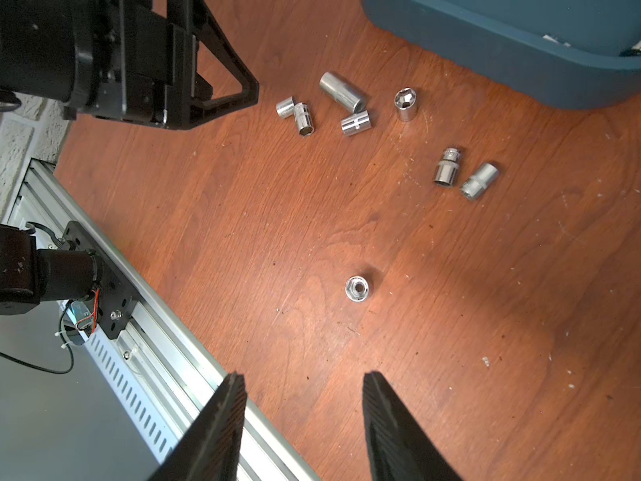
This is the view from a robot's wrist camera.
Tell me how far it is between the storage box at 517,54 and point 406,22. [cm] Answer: Approximately 8.5 centimetres.
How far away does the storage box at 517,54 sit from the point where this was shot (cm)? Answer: Maybe 16.3 centimetres.
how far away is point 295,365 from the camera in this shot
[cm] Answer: 25.1 centimetres from the camera.
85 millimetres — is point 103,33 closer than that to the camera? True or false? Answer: false
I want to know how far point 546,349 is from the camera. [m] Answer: That's 0.187 metres.
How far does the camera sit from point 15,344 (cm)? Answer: 43.1 centimetres or so.
